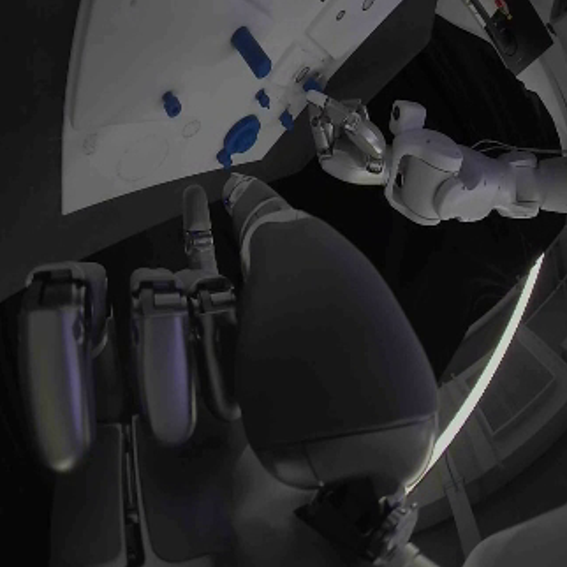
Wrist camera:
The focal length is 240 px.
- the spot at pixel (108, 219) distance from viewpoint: 0.257 metres
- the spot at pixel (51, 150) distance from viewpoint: 0.119 metres
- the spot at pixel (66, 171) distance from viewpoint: 0.140 metres
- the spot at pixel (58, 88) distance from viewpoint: 0.090 metres
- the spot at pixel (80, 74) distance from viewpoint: 0.082 metres
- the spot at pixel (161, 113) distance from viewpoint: 0.160 metres
